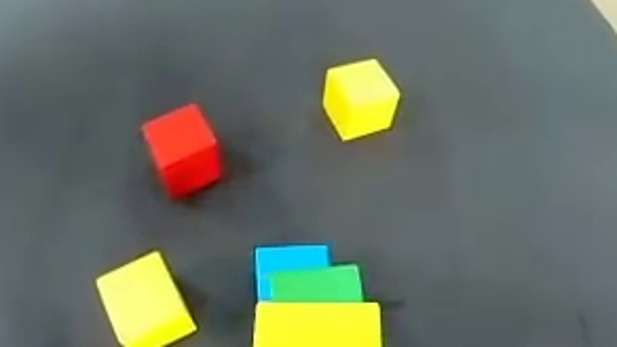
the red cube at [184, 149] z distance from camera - 202 millimeters.
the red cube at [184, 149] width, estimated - 30 millimeters.
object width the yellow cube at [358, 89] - 43 millimeters.
